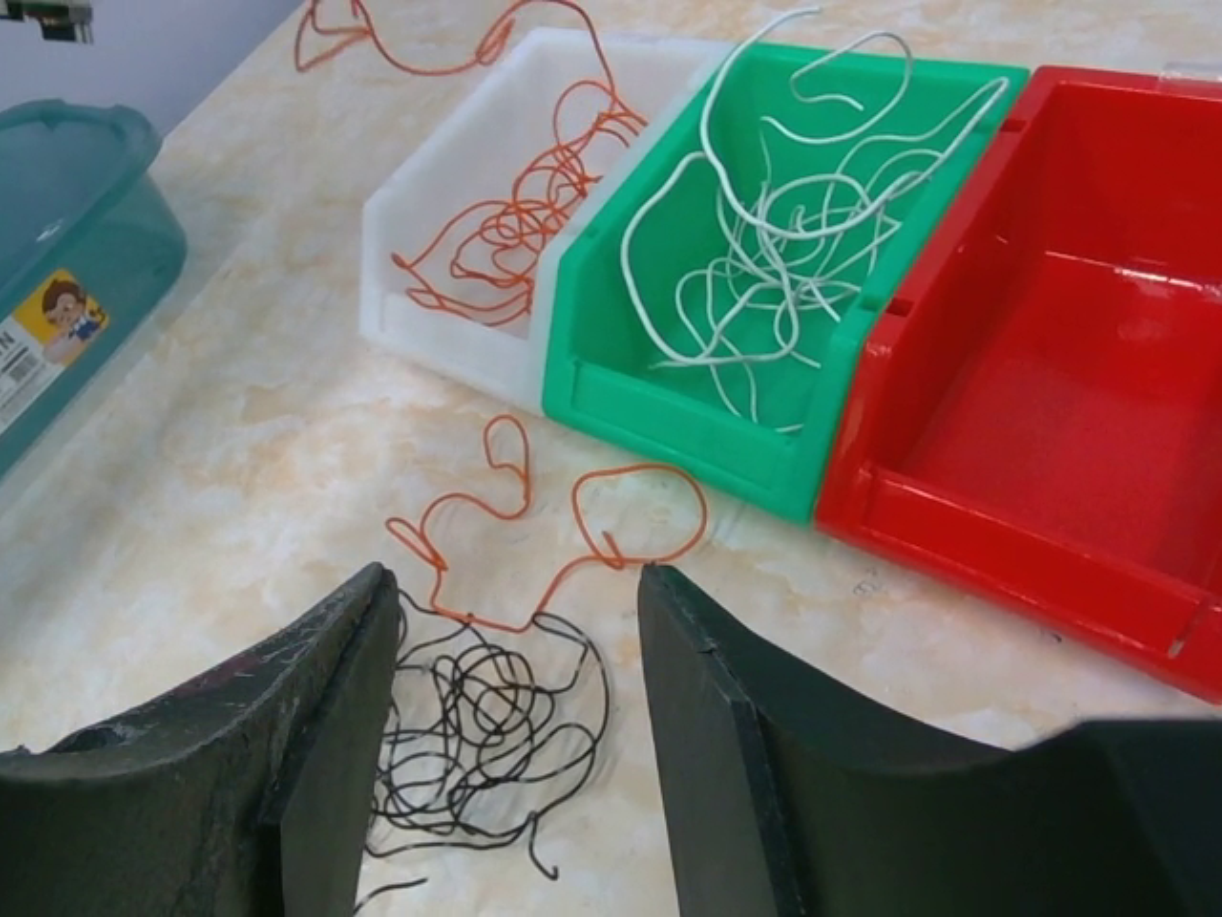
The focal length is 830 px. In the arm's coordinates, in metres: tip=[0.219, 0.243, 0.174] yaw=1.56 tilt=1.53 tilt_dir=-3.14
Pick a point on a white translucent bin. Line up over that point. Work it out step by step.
White translucent bin: at (493, 132)
Where the gripper would land: (687, 815)
Offset right in the picture ~ -0.050 m
Offset up in the picture ~ 0.313 m
Picture right, in the arm's axes = (cos(yaw), sin(yaw)) = (cos(1.56), sin(1.56)) = (0.011, 1.000)
Picture up, in the arm's axes = (-sin(yaw), cos(yaw)) = (-1.000, 0.011)
Move = offset right * picture right + offset up * picture up = -0.050 * (0.011, 1.000) + 0.313 * (-1.000, 0.011) = (-0.314, -0.047) m
Goal = tip + move = (0.219, 0.243) + (-0.314, -0.047) = (-0.095, 0.196) m
Distance to move = sqrt((-0.314)**2 + (-0.047)**2) = 0.317 m
Lined up already (within 0.02 m)? 0.317 >= 0.02, so no
